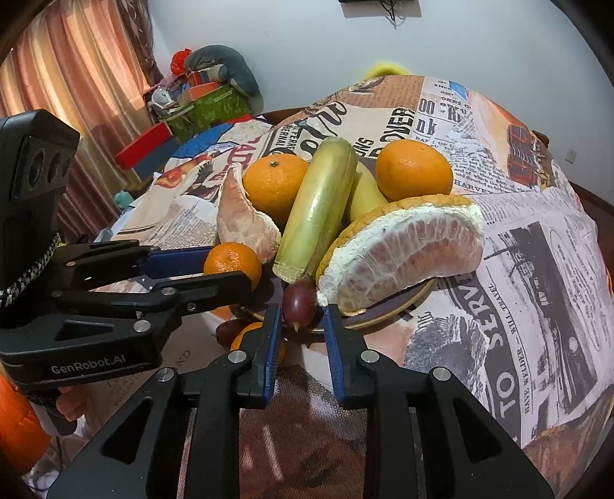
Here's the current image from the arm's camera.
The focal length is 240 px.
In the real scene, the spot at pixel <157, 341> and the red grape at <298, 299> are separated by 77 millimetres, point to point.
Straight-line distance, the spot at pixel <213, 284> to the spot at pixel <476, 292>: 166 millimetres.
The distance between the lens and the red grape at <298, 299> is 128 millimetres.
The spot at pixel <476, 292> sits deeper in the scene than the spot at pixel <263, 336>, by 35 millimetres.
